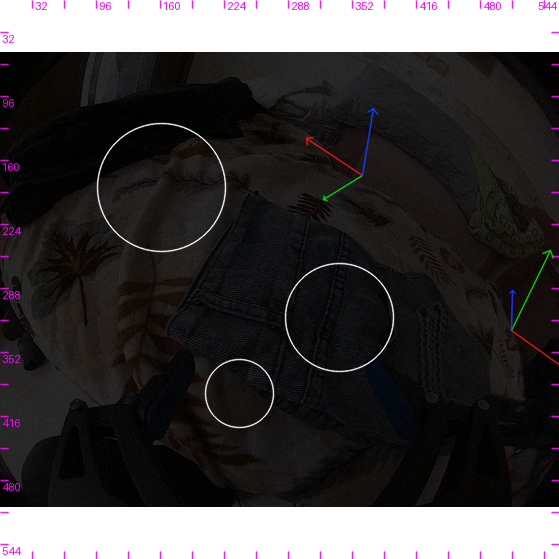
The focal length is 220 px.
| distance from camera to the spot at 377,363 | 9.1 cm |
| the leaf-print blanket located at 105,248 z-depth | 14.7 cm |
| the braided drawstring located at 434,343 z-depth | 19.0 cm |
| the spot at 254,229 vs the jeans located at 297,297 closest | the jeans located at 297,297 |
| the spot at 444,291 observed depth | 32.3 cm |
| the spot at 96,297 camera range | 12.5 cm |
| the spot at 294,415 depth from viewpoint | 12.9 cm |
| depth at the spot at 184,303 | 13.3 cm |
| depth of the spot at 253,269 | 15.7 cm |
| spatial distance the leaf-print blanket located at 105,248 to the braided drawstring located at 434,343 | 34.9 cm |
